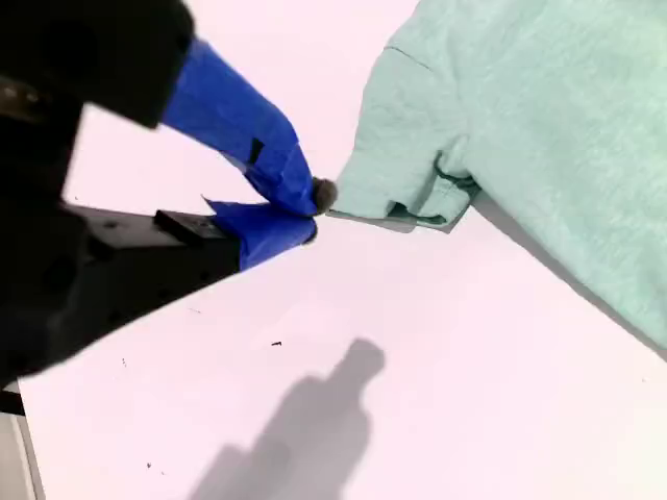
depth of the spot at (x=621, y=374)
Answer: It's roughly 4.9 in from the lens.
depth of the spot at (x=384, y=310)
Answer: It's roughly 6.8 in from the lens.
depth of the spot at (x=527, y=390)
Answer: It's roughly 5.3 in from the lens.
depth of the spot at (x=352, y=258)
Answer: It's roughly 7.5 in from the lens.
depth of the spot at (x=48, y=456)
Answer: It's roughly 9.0 in from the lens.
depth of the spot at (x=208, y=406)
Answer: It's roughly 7.7 in from the lens.
